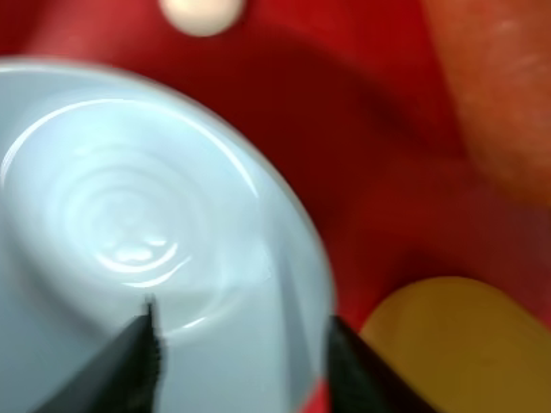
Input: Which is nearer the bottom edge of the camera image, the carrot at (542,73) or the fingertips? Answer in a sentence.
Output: The fingertips are closer to the bottom edge than the carrot at (542,73).
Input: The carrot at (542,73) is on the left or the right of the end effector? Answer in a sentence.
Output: To line up with the carrot at (542,73), the gripper must shift right.
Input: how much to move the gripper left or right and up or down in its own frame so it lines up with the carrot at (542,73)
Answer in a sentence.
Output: The in-plane displacement from the gripper axis to the carrot at (542,73) amounts to 2.6in to the right and 2.0in up.
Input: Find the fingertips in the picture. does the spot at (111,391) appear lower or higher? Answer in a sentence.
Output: The spot at (111,391) is lower in the picture.
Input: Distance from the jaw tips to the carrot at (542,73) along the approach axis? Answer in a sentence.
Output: In the pointing direction, the distance still to close between the jaws and the carrot at (542,73) is 1.0in.
